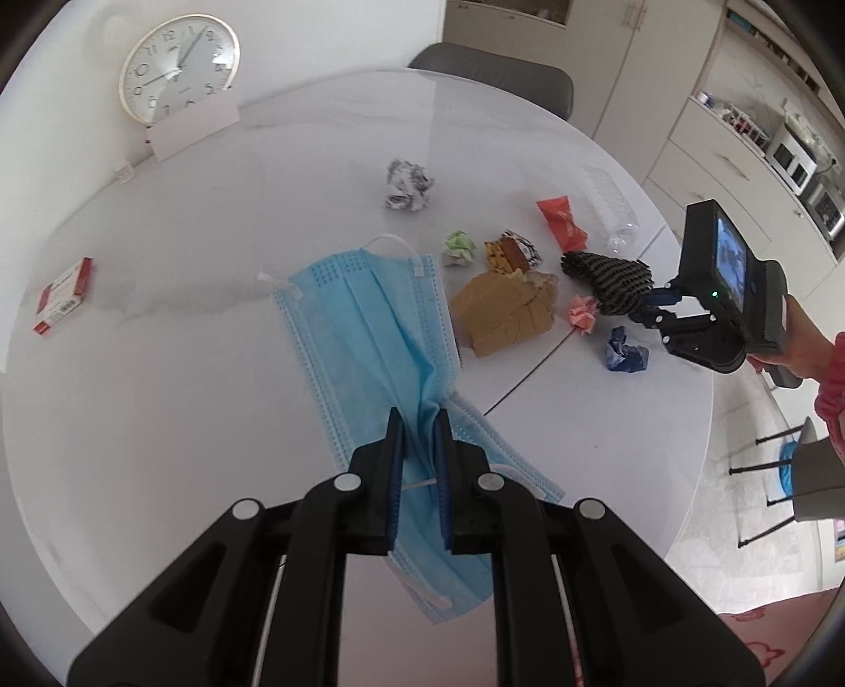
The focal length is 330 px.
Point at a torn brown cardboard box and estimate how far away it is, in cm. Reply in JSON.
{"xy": [500, 311], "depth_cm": 24.3}
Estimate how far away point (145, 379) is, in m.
0.23
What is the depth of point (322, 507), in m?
0.07
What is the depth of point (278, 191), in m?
0.36
